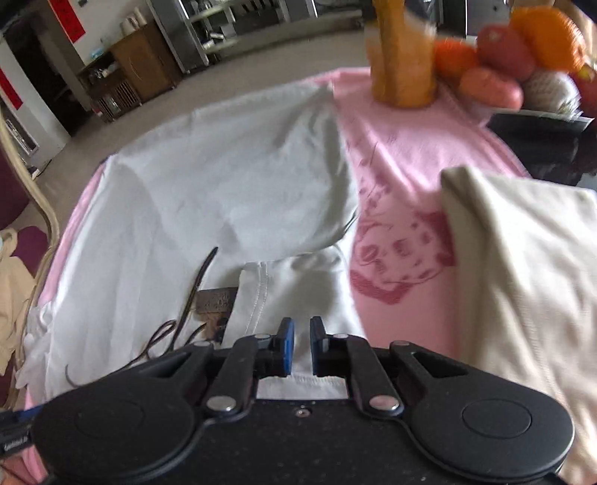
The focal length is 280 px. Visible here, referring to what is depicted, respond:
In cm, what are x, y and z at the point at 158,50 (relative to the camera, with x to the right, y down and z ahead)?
(-108.5, -154.3, 140.8)

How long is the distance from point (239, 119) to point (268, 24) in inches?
73.29

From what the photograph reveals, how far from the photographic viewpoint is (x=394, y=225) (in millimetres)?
224

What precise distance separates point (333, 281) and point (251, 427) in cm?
15.1

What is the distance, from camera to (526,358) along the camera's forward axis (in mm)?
121

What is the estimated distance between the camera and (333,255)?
0.20 m

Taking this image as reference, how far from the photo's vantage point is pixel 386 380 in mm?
66

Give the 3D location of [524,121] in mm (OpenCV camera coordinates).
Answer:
(264, -165, 225)

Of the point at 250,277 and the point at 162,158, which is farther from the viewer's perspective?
the point at 162,158

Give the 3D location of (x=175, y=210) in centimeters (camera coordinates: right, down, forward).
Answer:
(-15.1, -5.6, 29.8)

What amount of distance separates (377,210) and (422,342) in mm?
119

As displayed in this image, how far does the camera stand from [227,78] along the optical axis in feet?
4.84

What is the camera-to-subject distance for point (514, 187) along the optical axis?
189 mm

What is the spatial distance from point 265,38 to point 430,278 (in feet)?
7.41

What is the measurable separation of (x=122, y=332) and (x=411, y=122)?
15.61 inches

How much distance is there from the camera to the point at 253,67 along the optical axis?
4.827 feet

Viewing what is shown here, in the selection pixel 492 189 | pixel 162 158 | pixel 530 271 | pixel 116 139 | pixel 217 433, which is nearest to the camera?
pixel 217 433

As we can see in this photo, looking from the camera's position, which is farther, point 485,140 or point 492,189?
point 485,140

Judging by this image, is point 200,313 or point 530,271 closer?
point 530,271

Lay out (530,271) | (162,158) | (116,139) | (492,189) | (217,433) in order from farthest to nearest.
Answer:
(116,139) → (162,158) → (492,189) → (530,271) → (217,433)

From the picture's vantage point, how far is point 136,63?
4.595 feet

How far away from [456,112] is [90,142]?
2.71 meters

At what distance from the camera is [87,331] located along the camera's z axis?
0.24m
